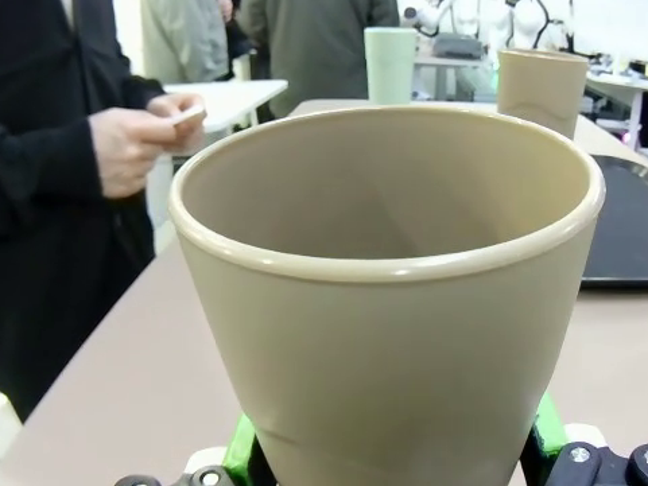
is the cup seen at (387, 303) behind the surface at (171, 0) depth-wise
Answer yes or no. No.
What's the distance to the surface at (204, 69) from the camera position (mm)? Looking through the camera, the surface at (204, 69) is about 1642 mm away.
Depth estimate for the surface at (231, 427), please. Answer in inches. From where the picture was taken, the surface at (231, 427) is about 8.9 in away.
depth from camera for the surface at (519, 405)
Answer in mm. From where the picture was taken, the surface at (519, 405) is about 78 mm away.
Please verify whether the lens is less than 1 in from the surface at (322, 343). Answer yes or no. No.
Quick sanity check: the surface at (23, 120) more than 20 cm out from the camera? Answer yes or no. Yes.
